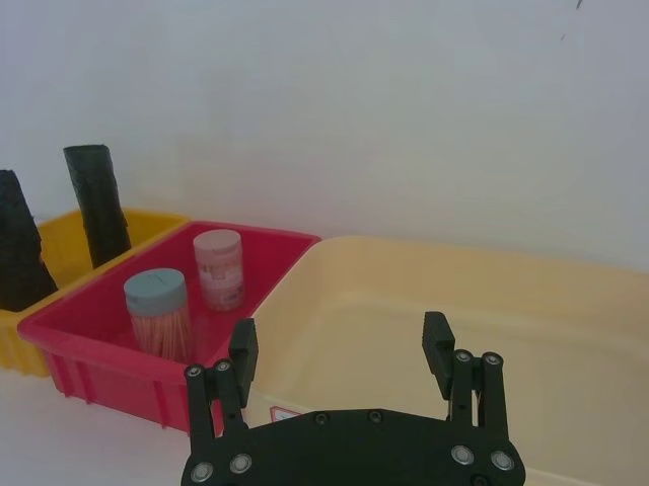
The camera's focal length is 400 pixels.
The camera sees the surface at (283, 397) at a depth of 327 mm.
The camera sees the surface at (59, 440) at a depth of 293 mm.
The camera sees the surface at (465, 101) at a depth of 400 mm.
